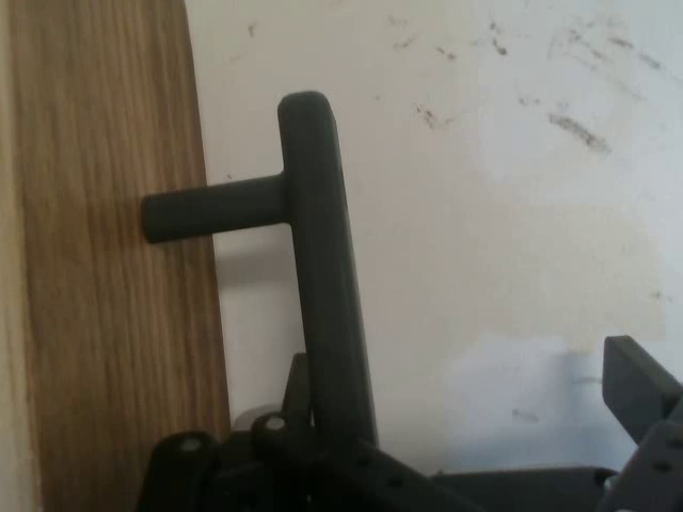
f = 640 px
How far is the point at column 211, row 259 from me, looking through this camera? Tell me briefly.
Roughly 24.1 cm from the viewpoint.

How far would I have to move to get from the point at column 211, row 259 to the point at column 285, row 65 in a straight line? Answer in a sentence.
It's about 8.1 cm.

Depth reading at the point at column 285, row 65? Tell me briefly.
Around 25.2 cm.

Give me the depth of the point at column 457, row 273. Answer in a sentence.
It's 23.0 cm away.

